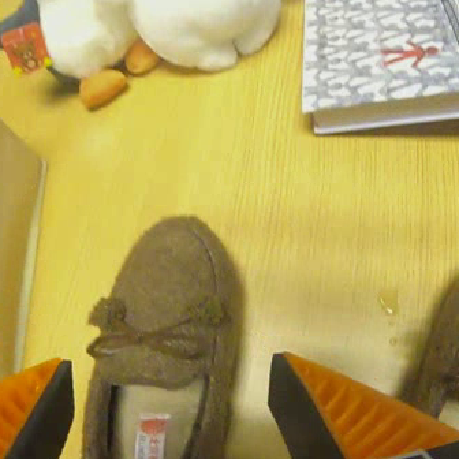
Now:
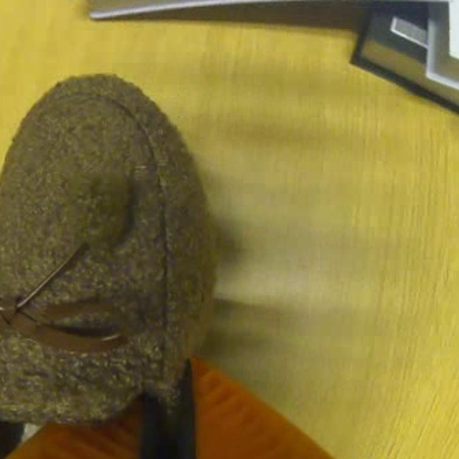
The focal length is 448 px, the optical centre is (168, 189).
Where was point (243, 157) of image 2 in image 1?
[457, 252]
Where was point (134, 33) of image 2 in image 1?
[353, 147]
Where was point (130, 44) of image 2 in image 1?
[352, 157]
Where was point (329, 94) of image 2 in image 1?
out of view
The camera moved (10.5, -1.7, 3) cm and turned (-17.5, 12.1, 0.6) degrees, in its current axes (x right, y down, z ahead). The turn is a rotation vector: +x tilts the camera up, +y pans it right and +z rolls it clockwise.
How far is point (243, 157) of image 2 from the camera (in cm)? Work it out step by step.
Match in image 1: (457, 252)
Lens distortion: too large to triangulate
Depth ≈ 28.6 cm
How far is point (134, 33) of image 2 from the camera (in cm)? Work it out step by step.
Match in image 1: (353, 147)
Lens distortion: too large to triangulate
Depth ≈ 30.9 cm
